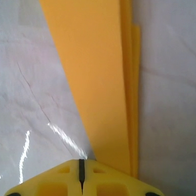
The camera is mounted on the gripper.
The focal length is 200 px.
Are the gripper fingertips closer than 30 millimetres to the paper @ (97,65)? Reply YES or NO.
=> NO
